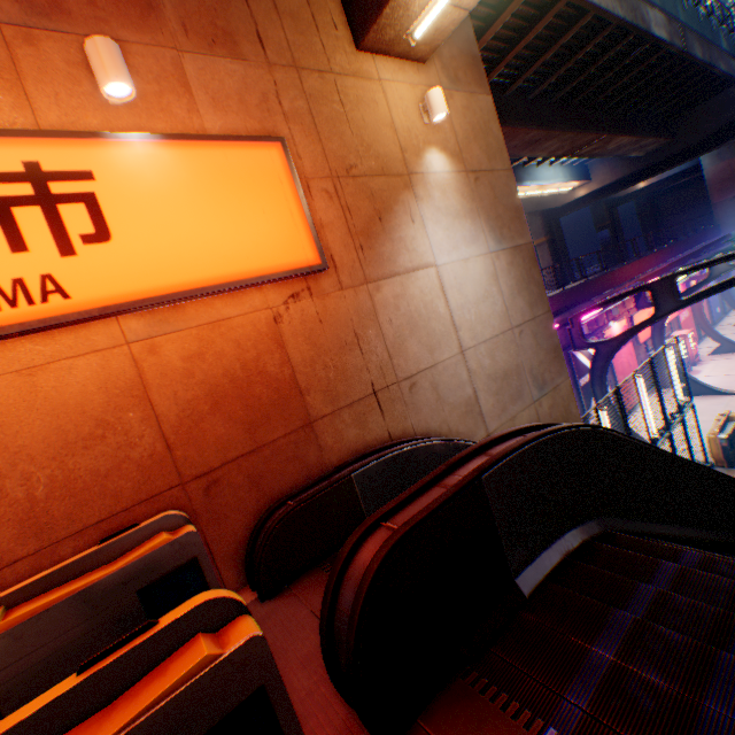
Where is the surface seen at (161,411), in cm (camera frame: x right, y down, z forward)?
(-207, 44, 368)

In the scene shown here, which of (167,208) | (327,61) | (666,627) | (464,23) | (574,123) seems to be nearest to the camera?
(666,627)

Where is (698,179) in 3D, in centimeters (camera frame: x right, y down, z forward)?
(4099, -2323, 4547)

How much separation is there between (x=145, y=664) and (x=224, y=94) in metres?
5.35

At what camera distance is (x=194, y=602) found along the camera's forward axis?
69.0 inches

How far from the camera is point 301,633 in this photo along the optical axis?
3.00 metres

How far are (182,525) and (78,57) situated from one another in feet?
15.1

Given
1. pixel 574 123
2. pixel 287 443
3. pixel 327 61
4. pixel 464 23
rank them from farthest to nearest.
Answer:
1. pixel 574 123
2. pixel 464 23
3. pixel 327 61
4. pixel 287 443

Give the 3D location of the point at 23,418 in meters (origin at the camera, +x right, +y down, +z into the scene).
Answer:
(-2.92, 0.43, 3.12)

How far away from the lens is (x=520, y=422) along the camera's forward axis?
273 inches

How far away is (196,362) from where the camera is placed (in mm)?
3910

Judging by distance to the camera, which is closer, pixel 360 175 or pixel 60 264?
pixel 60 264

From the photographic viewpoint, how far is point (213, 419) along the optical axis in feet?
12.9

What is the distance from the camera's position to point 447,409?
5.89 meters

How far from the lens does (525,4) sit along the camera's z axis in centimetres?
1050

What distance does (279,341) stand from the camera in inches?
175

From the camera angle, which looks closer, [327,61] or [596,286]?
[327,61]

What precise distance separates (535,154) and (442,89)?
1469 cm

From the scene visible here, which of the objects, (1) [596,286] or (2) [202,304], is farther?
(1) [596,286]

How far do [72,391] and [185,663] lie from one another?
2.77 metres

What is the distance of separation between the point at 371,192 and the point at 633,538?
17.0ft

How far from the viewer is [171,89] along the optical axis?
13.2 ft

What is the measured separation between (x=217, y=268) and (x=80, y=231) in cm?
117
